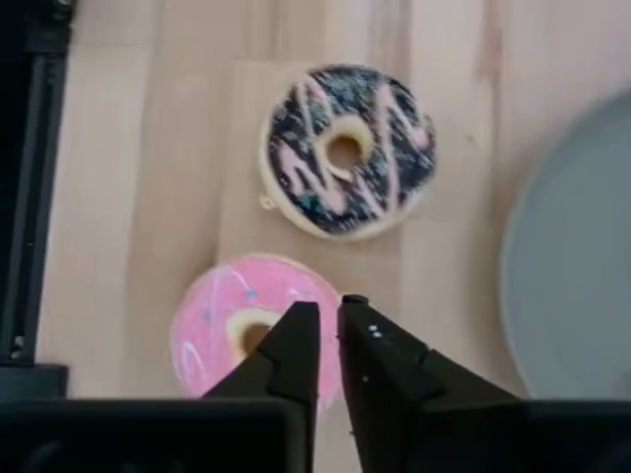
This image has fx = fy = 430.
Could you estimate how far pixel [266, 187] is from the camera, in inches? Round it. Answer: 8 inches.
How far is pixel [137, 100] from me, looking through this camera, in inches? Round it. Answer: 9 inches.
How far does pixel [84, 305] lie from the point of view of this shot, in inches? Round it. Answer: 8 inches.
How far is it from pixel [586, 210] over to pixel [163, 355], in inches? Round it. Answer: 9 inches.
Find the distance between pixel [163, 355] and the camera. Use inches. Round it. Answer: 8 inches.
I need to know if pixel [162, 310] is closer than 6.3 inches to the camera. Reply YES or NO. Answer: NO.
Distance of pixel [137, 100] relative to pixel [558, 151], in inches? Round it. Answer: 8 inches.
